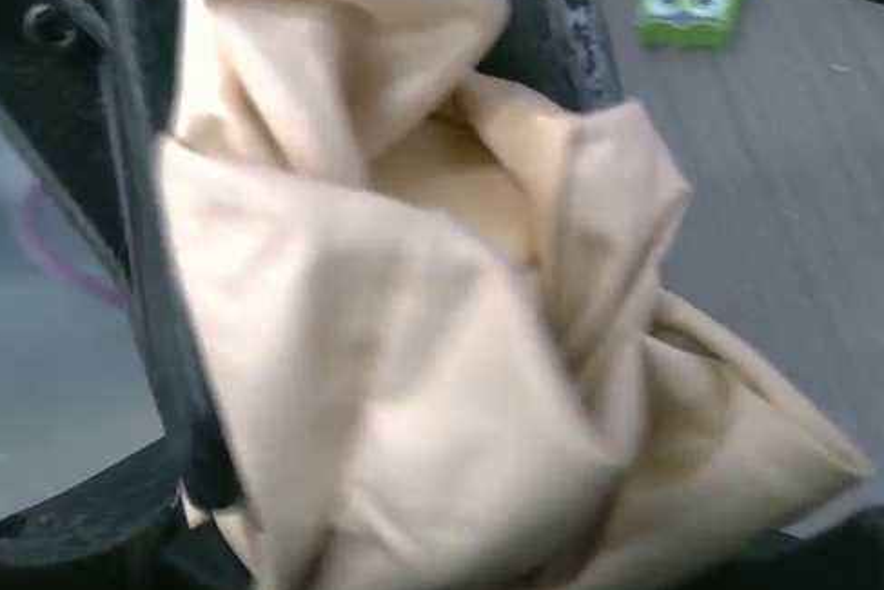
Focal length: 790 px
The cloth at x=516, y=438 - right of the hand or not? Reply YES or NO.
YES
